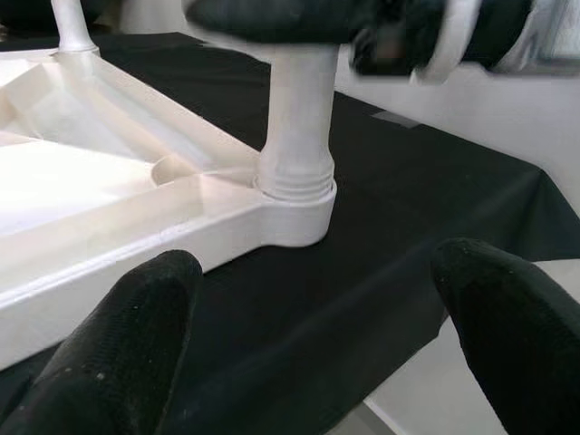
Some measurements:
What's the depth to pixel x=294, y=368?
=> 19.7 centimeters.
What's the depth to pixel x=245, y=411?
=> 17.8 centimeters.
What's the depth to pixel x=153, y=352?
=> 6.9 centimeters.
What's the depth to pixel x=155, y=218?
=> 21.1 centimeters.
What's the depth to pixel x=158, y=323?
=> 7.3 centimeters.
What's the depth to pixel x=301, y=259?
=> 24.0 centimeters.
